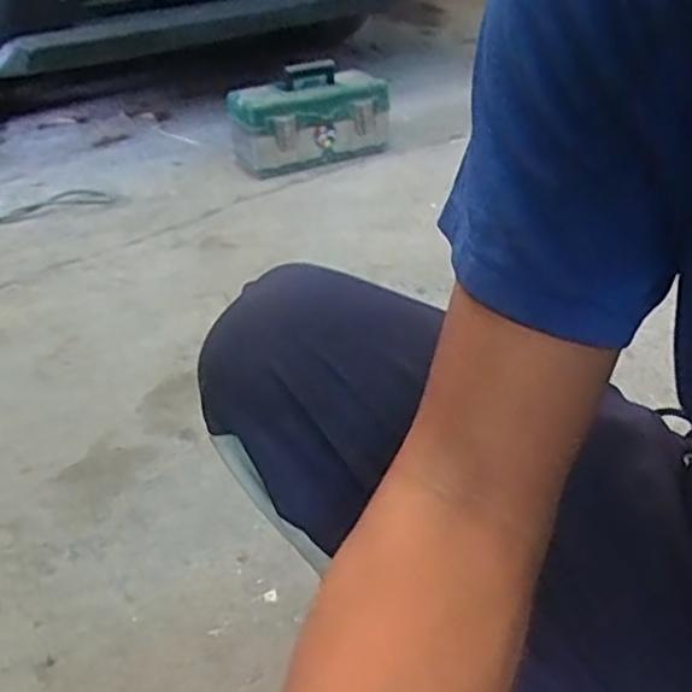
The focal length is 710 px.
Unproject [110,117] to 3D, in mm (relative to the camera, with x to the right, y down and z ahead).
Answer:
(-679, -658, 2039)

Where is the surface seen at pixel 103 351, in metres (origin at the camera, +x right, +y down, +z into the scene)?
(-0.362, 0.008, 1.055)

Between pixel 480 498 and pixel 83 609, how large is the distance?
56.1 centimetres

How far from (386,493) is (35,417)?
746 millimetres

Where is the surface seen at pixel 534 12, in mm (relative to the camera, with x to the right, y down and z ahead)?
(66, -117, 248)

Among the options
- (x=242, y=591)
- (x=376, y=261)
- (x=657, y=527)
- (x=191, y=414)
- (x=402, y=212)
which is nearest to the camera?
(x=657, y=527)

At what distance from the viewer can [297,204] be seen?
4.826 ft

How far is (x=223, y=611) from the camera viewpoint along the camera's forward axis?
2.292 ft

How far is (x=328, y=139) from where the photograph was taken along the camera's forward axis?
5.299ft

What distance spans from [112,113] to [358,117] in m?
0.84

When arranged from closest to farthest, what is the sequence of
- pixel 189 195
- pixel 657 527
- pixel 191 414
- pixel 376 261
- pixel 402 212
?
pixel 657 527 → pixel 191 414 → pixel 376 261 → pixel 402 212 → pixel 189 195

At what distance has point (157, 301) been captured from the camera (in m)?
1.19

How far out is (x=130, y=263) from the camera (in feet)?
4.32

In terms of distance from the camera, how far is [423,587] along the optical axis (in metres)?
0.28

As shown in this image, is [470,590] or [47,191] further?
[47,191]

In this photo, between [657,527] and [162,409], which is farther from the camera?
[162,409]

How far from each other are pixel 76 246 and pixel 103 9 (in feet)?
1.61

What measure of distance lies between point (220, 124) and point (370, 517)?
5.754 feet

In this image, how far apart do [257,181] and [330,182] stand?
0.17 meters

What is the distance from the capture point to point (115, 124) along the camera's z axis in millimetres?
1959

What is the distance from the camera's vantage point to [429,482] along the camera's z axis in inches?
11.75

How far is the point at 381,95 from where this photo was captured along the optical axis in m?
1.63

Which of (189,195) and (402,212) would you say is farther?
(189,195)
